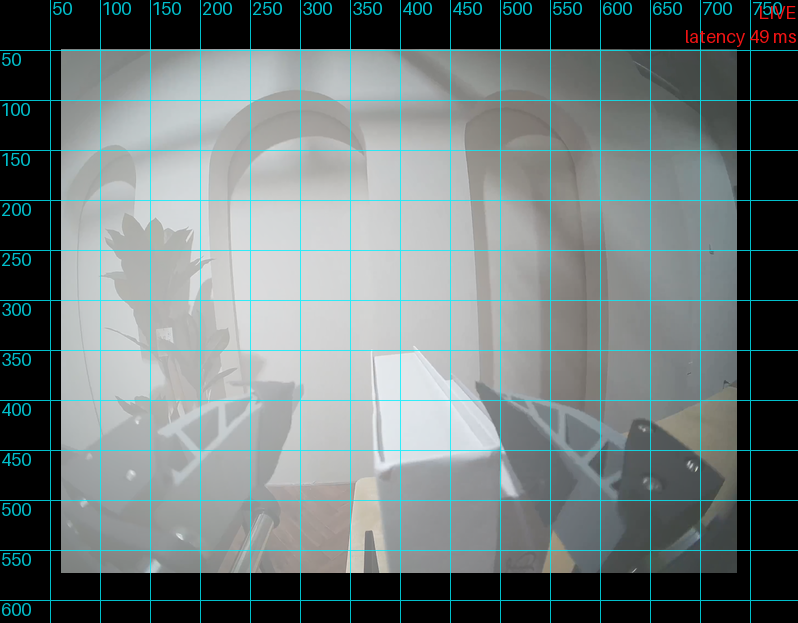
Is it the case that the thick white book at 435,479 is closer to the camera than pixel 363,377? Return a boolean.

true

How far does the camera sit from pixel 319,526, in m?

1.2m

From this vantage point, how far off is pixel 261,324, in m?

1.4m

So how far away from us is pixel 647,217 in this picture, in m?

1.4m

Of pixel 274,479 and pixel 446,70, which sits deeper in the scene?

pixel 274,479

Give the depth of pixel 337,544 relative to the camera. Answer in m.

1.0m

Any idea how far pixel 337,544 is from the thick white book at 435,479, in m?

1.4m

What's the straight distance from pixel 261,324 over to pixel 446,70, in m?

1.7m

